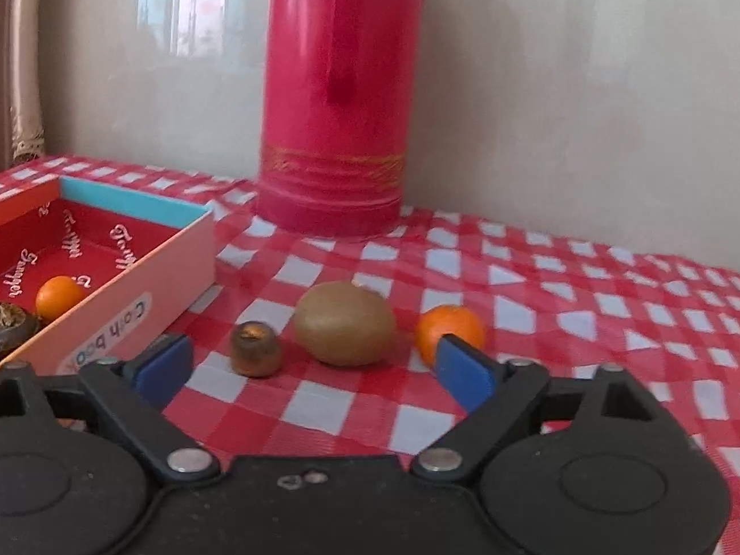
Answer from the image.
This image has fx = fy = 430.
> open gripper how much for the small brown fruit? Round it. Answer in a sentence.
It measures about 3 cm.
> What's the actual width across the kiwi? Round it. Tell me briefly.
6 cm, roughly.
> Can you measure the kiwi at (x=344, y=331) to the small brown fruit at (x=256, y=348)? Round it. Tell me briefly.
About 5 cm apart.
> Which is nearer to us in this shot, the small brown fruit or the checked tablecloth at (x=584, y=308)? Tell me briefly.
Going with the small brown fruit.
